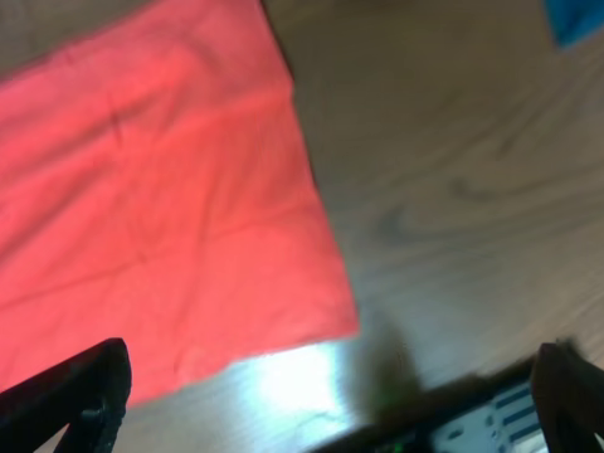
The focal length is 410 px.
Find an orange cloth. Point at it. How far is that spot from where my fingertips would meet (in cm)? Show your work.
Where the fingertips would meet: pixel (330, 374), depth ~ 9.5 cm
Orange cloth: pixel (128, 220), depth ~ 35.5 cm
Ahead = object depth - fingertip depth = 35.5 - 9.5 = 26.0 cm
Right of the fingertips ~ -17.6 cm
Down from the fingertips ~ -3.8 cm
Total distance = sqrt(ahead**2 + right**2 + down**2) = sqrt(26.0**2 + (-17.6)**2 + (-3.8)**2) = 31.6 cm
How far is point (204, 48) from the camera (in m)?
0.340
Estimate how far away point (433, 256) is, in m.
0.382
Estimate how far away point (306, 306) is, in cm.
37.9
